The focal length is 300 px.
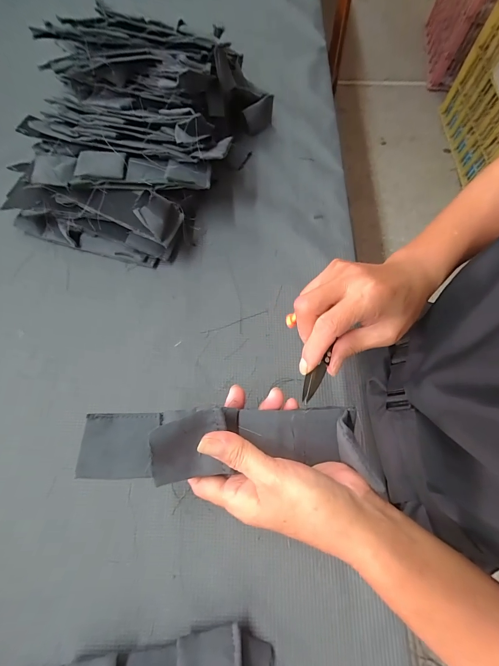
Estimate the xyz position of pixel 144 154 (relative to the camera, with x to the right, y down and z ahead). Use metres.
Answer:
(-0.126, -0.215, 0.372)

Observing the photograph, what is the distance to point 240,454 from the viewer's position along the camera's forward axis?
19.4 cm

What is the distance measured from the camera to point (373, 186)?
1410 mm

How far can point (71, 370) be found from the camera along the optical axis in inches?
13.88

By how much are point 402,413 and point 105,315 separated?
1.131 ft

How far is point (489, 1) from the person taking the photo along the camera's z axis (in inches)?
49.49

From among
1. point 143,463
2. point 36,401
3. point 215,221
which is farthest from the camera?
point 215,221

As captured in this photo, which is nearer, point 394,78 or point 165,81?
point 165,81

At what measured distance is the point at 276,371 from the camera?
34.9cm

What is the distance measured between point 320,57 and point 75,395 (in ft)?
2.214

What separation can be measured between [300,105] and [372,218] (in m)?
1.046

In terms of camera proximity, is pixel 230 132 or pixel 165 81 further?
pixel 230 132

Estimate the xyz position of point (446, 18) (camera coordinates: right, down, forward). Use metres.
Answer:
(0.942, -1.501, 1.450)

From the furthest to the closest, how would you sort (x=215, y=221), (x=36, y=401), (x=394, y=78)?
(x=394, y=78), (x=215, y=221), (x=36, y=401)

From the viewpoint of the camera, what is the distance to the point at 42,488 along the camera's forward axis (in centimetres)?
30.2

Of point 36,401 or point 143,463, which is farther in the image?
point 36,401

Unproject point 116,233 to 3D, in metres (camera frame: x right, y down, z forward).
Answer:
(-0.167, -0.125, 0.386)

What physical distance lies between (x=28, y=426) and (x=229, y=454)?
0.257 metres

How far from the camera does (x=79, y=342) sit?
360mm

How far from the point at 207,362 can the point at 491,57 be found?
5.929ft

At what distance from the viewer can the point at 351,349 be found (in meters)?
0.229

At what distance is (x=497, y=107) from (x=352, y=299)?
5.512 feet

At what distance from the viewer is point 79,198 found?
37.0 cm
